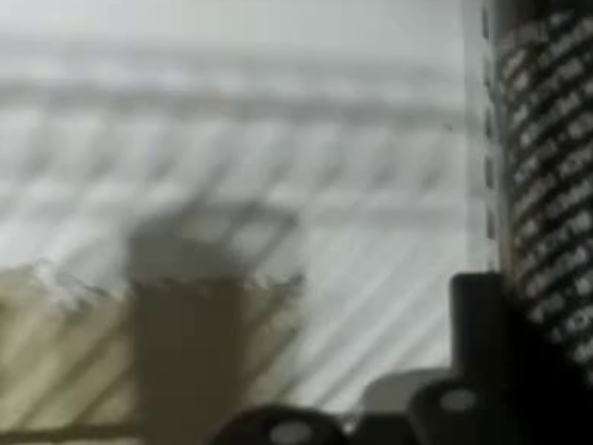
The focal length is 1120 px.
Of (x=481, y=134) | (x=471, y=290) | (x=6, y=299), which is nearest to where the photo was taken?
(x=471, y=290)

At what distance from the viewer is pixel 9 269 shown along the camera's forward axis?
1.957 feet

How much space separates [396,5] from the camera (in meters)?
0.676

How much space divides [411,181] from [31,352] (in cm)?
23.2

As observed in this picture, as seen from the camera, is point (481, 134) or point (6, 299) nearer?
point (6, 299)

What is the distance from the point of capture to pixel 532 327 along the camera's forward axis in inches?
5.78

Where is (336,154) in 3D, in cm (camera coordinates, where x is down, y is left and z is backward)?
(-4.0, -2.4, -65.3)

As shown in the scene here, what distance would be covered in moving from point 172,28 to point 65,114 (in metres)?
0.076

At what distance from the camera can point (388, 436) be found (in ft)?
0.416

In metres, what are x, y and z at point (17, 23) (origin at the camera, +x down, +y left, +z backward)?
(-0.105, 0.145, -0.613)

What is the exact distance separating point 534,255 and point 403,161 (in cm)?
51.9

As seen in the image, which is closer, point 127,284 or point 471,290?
point 471,290

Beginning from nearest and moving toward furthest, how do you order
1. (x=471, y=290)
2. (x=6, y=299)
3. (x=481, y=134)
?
(x=471, y=290) → (x=6, y=299) → (x=481, y=134)

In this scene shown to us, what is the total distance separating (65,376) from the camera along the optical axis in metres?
0.598

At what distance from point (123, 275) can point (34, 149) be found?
3.14 inches

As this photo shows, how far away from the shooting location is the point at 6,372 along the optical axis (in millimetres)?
591

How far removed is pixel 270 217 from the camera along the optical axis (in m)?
0.638

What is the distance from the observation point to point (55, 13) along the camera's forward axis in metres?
0.619

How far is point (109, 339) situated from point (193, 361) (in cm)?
4.6

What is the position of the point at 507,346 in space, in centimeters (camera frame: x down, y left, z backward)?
(1.6, -2.7, -14.2)

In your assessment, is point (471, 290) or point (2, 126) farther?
point (2, 126)

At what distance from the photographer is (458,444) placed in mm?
116

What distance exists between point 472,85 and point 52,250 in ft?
0.873
